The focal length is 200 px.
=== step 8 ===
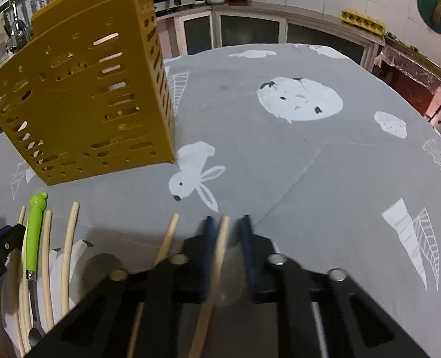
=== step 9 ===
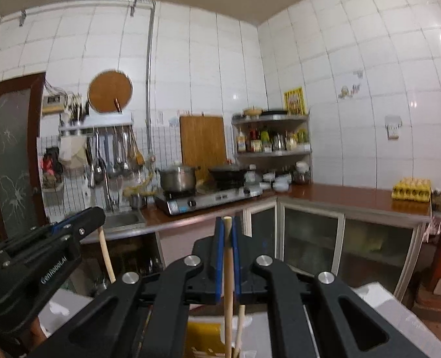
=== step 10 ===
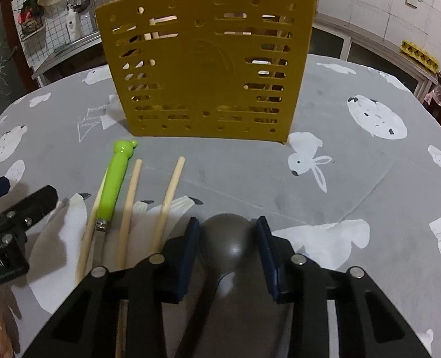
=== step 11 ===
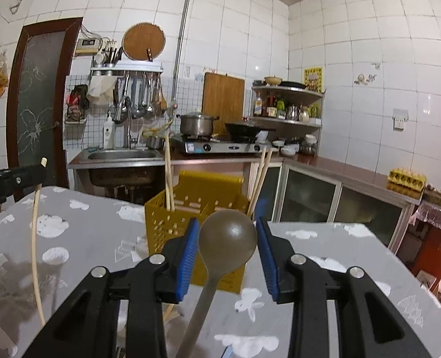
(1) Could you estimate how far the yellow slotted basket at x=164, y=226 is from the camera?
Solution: 10.5 in.
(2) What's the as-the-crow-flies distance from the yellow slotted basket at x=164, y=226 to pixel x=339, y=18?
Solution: 93.4 in.
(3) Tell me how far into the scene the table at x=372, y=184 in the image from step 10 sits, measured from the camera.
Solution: 5.5 in.
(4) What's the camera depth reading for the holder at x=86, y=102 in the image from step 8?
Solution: 4.0 in.
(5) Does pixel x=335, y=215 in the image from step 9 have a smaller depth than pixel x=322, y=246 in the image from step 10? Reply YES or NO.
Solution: NO.
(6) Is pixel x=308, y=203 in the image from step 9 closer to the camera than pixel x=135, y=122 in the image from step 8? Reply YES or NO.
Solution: NO.
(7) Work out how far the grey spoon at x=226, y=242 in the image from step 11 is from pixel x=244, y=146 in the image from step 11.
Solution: 53.9 in.
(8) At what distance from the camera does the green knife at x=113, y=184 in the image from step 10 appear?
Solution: 5.5 in.
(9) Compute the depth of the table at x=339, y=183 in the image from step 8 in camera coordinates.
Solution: 5.4 in.
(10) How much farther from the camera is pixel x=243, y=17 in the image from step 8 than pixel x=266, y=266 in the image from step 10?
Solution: 33.9 in.
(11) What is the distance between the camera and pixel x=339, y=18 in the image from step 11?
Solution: 50.0 in.
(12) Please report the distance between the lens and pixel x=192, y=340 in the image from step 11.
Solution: 3.4 in.
